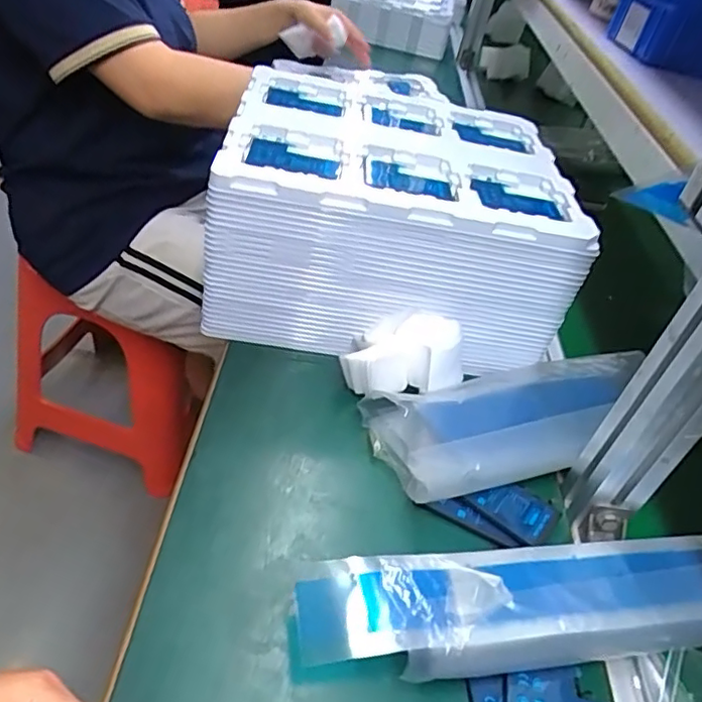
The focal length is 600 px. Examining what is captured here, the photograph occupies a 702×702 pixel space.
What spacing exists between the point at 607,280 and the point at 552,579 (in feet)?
1.42

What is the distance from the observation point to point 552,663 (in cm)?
36.4

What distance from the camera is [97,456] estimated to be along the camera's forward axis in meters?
1.29

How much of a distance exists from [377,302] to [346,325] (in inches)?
1.42

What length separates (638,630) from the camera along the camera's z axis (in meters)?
0.37

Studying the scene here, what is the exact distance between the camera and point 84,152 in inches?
29.59

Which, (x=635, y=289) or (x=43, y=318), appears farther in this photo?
(x=43, y=318)

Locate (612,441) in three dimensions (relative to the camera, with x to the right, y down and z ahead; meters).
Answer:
(0.184, 0.064, 0.426)

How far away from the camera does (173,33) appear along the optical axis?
2.583ft

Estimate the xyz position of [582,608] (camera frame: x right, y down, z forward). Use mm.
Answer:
(144, 161, 377)

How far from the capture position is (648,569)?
1.340 feet

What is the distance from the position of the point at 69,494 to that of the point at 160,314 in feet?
2.14

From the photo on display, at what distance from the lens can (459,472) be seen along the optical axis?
1.418 ft

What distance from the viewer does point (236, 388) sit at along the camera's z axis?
1.671 ft

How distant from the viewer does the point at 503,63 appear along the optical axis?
4.339 ft

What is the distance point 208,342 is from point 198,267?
120 mm

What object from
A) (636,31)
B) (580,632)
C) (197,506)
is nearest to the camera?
(580,632)

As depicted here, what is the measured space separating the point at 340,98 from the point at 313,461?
0.38 meters

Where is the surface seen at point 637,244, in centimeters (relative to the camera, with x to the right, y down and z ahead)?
(32.6, -12.1, 68.6)

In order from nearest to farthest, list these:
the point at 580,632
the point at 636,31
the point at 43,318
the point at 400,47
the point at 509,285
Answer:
the point at 580,632, the point at 509,285, the point at 636,31, the point at 43,318, the point at 400,47

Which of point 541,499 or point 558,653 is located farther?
point 541,499

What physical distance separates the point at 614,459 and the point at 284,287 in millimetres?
290

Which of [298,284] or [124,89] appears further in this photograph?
[124,89]
